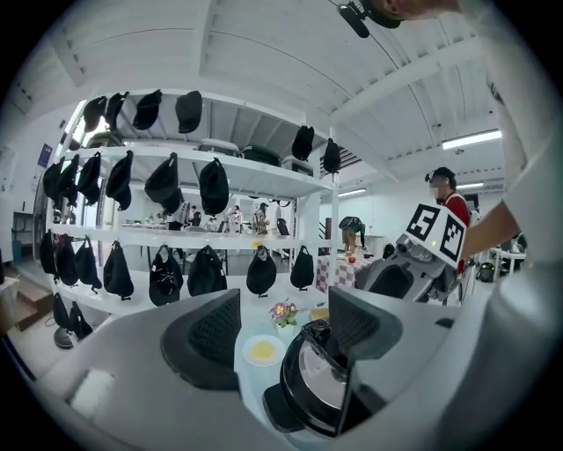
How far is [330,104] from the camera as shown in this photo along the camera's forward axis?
1498 millimetres

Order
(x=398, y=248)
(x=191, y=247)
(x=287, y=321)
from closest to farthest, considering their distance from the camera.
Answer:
(x=398, y=248), (x=287, y=321), (x=191, y=247)

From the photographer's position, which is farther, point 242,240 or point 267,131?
point 267,131

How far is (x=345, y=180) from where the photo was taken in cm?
385.9

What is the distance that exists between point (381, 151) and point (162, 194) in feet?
11.965

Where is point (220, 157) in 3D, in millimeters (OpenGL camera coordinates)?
(-316, 335, -588)

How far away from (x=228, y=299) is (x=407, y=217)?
14.902 ft

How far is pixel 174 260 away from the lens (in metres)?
0.501

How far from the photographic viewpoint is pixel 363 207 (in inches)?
161.18

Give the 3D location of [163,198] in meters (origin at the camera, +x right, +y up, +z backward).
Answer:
(-0.495, 0.105, -0.432)

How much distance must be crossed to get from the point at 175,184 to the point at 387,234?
4621mm

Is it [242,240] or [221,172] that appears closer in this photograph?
[221,172]

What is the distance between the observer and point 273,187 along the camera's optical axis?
1059 millimetres

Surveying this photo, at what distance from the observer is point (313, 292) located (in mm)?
951

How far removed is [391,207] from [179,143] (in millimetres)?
4852

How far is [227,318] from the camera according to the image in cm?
7.1

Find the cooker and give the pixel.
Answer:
[318,388]

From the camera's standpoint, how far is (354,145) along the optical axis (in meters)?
2.120
